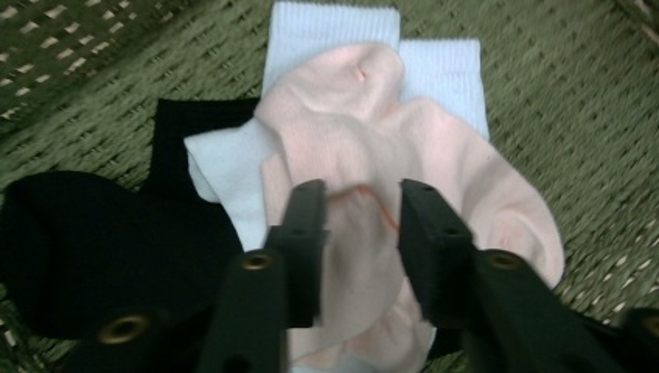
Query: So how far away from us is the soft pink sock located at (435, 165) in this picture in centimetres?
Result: Around 16.0 centimetres.
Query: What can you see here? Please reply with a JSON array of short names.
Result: ["pink socks", "white socks", "black sock", "green woven surface", "black gripper jaws"]
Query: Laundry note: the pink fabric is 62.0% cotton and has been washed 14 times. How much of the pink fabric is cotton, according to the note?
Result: The note says the pink fabric is 62.0% cotton.
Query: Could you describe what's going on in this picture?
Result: A small heap of socks in pale pink, white and black lies on a green woven surface. The dark jaws of a gripper reach in from the bottom of the view, over the pile.
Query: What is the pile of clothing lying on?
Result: A green woven surface
